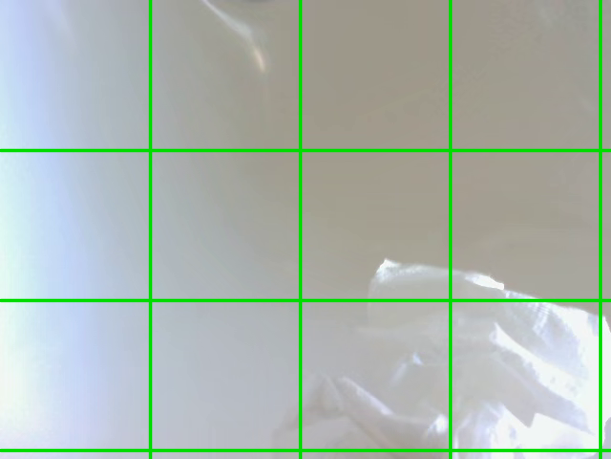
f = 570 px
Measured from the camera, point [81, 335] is 27.9 cm away.
